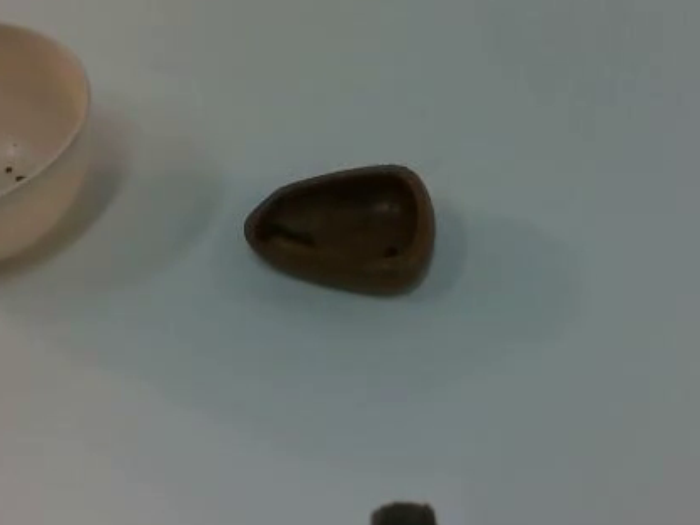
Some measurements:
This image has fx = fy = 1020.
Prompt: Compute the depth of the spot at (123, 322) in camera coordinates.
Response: 49.7 cm

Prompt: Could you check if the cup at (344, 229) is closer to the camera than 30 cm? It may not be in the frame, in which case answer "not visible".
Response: nope

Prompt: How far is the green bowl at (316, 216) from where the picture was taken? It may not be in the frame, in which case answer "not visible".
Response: not visible

